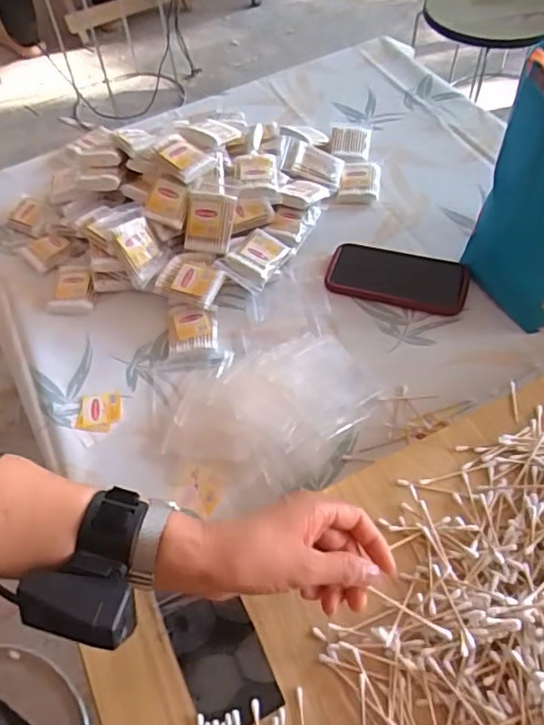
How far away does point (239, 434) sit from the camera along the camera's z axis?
0.595 m

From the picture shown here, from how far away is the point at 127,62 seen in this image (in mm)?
2123

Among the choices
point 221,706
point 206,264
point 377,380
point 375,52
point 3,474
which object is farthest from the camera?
point 375,52

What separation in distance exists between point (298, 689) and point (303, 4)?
2.410m

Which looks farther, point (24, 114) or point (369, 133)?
point (24, 114)

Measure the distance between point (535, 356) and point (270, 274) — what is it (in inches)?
13.00

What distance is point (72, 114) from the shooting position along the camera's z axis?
1871 mm

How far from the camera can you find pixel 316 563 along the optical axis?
0.386m

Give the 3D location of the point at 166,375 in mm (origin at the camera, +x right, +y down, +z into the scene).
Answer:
(-124, 15, 681)

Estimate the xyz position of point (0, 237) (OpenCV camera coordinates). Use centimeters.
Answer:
(-39.3, -18.1, 84.1)

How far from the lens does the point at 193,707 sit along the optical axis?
0.426m

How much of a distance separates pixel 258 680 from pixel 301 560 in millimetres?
126

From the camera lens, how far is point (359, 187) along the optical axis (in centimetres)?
83.7

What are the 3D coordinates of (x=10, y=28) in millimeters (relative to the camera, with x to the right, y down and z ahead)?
(-972, -1242, 2157)

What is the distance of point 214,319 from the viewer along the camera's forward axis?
0.717 m

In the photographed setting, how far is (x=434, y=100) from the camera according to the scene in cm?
98.2

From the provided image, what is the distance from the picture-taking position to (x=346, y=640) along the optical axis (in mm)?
444

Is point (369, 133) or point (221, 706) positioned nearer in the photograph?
point (221, 706)

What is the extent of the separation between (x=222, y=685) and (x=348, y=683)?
94mm

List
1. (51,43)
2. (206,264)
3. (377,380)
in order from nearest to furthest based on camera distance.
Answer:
(377,380)
(206,264)
(51,43)

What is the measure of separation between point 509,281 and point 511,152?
15.0 centimetres

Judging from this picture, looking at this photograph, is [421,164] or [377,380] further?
[421,164]

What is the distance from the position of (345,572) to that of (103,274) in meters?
0.497
